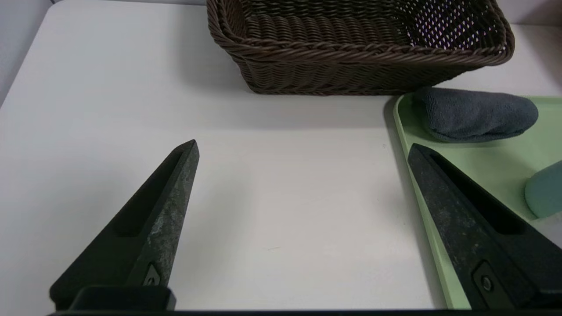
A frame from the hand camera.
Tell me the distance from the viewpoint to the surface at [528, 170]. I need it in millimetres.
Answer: The camera is 324 millimetres from the surface at [528, 170].
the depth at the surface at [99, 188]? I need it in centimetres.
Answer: Depth: 26.5 centimetres.
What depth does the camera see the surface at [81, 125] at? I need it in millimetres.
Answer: Depth: 295 millimetres.
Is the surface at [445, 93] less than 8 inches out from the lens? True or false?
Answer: false
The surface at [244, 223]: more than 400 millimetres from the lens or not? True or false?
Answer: false
